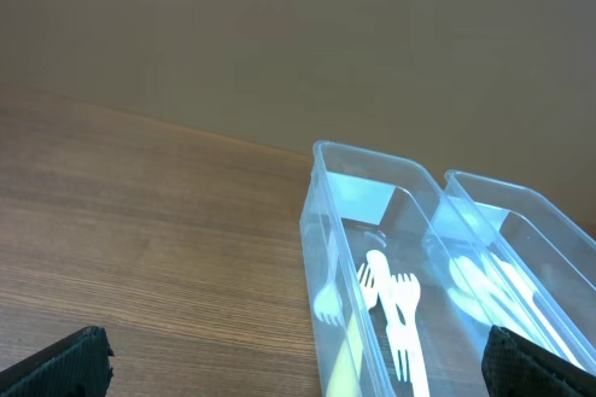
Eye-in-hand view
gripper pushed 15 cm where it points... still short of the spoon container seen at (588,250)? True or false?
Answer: true
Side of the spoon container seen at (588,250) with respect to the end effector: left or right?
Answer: With the gripper as reference, the spoon container seen at (588,250) sits to the right.
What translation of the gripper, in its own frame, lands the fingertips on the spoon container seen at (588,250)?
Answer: In the tool frame, the offset from the fingertips to the spoon container seen at (588,250) is 29.7 cm to the right, 14.3 cm down and 27.0 cm forward.
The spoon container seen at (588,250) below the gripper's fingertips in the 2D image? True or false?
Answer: False.
